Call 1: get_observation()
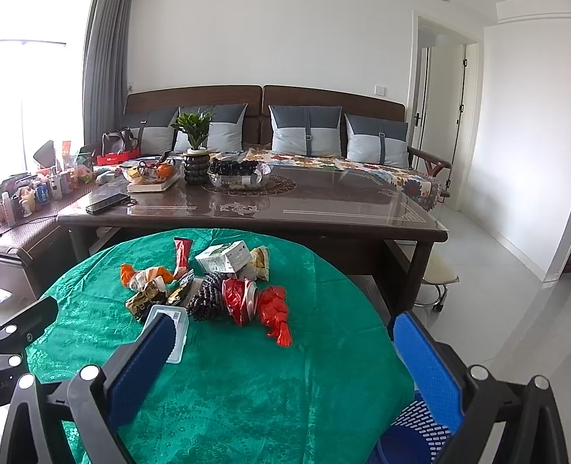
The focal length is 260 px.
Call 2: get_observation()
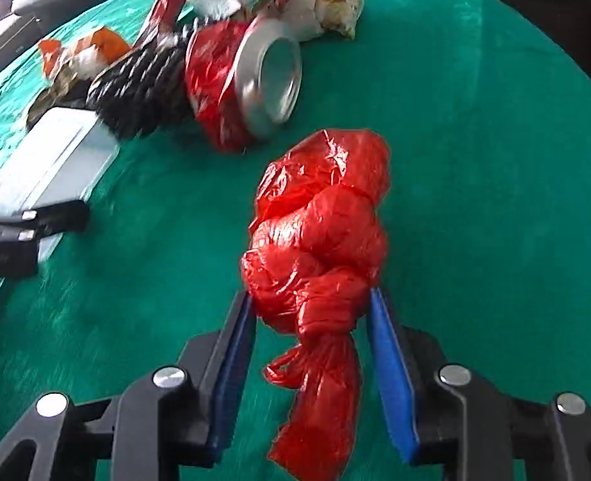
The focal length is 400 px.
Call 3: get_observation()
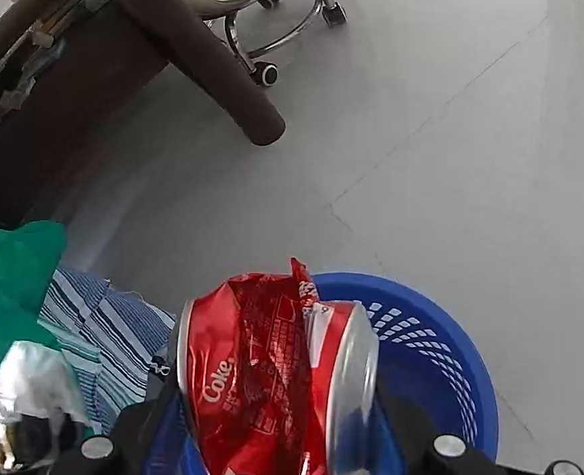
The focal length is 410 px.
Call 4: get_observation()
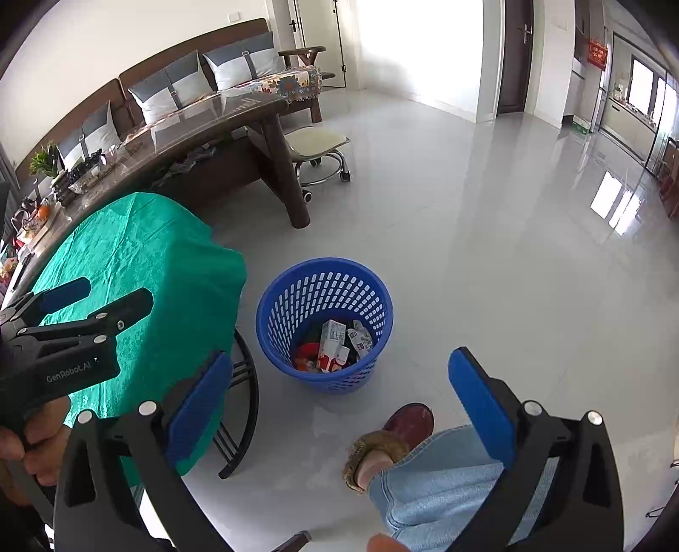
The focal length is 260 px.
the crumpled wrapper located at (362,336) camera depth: 62 cm.
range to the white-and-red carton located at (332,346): 59 cm.
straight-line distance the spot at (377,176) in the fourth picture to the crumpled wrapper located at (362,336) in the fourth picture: 82 cm.
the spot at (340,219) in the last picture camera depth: 99 cm.
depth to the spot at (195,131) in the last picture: 57 cm.
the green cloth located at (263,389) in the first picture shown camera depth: 29 cm.
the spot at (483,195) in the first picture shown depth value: 216 cm.
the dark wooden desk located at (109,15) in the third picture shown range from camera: 70 cm.
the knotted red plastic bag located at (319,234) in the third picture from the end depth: 12 cm.
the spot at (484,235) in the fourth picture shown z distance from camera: 89 cm.
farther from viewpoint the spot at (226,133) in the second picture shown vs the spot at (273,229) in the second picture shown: The spot at (226,133) in the second picture shown.
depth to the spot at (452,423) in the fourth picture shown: 53 cm.
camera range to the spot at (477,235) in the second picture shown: 16 cm.
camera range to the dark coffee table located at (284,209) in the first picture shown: 77 cm.
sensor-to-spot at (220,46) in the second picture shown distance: 19 cm.
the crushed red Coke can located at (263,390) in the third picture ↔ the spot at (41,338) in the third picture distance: 25 cm.
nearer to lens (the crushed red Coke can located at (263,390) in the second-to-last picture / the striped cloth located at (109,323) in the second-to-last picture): The crushed red Coke can.
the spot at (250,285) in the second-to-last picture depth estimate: 12 cm.
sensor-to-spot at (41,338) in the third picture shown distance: 26 cm.
